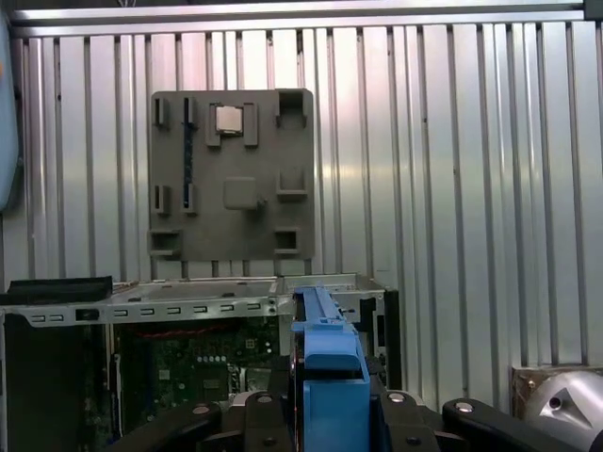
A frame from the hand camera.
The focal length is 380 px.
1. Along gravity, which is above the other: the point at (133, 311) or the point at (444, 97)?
the point at (133, 311)
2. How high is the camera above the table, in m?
0.486 meters
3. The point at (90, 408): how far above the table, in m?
0.021 meters
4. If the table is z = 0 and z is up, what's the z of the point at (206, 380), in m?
0.021 meters
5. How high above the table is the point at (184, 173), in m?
0.025 meters
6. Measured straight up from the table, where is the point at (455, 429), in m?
0.375 meters
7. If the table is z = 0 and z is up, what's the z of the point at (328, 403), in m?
0.364 meters
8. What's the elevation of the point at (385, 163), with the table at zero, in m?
0.000 meters
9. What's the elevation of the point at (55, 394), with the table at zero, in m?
0.082 meters
